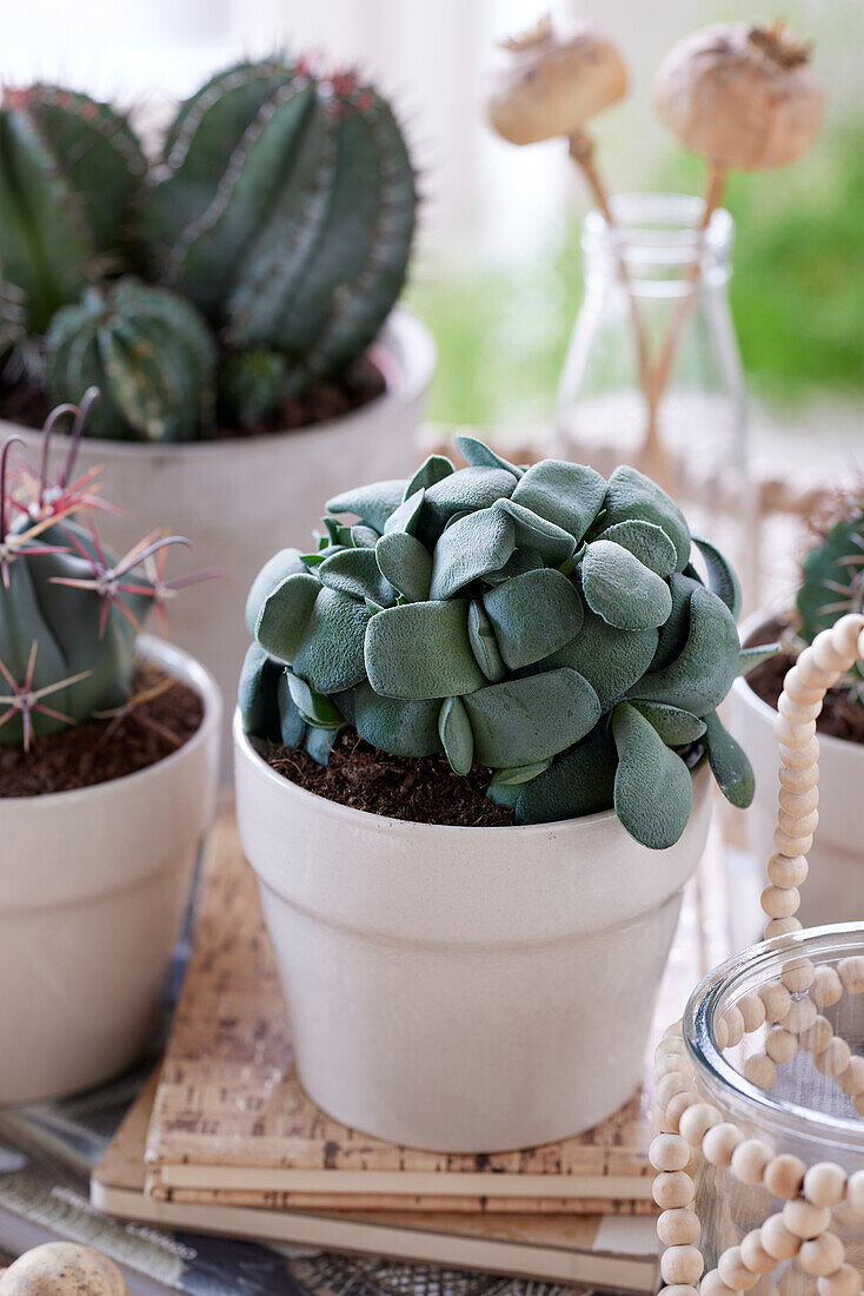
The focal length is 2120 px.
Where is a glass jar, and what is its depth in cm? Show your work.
Position in the image: (635, 364)
Endpoints: (631, 197), (744, 582)
Apparent size = sqrt((744 - 631)^2 + (582 - 197)^2) = 401 px
True size: about 11.9 cm
Distance = focal length * true size / apparent size = 2120 * 11.9 / 401 = 62.9 cm
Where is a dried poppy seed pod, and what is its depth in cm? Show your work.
Position in the image: (742, 96)
Endpoints: (657, 75), (822, 116)
Apparent size = sqrt((822 - 657)^2 + (116 - 75)^2) = 170 px
True size: about 4.5 cm
Distance = focal length * true size / apparent size = 2120 * 4.5 / 170 = 56.1 cm
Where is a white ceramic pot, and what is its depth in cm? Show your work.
Position in the image: (464, 960)
Endpoints: (261, 903), (650, 1015)
Apparent size = sqrt((650 - 261)^2 + (1015 - 903)^2) = 405 px
True size: about 8.6 cm
Distance = focal length * true size / apparent size = 2120 * 8.6 / 405 = 45.0 cm
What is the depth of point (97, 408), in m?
0.62
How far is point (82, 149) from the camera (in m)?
0.66
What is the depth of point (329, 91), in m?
0.65
